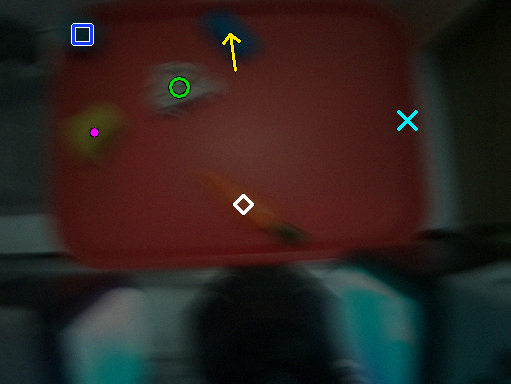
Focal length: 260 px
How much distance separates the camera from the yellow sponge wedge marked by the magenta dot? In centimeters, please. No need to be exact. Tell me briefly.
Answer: Maybe 26 cm.
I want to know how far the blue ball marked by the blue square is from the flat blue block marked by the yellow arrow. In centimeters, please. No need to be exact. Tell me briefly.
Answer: ~16 cm
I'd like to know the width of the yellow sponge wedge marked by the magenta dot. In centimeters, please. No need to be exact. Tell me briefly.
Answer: Somewhere near 6 cm.
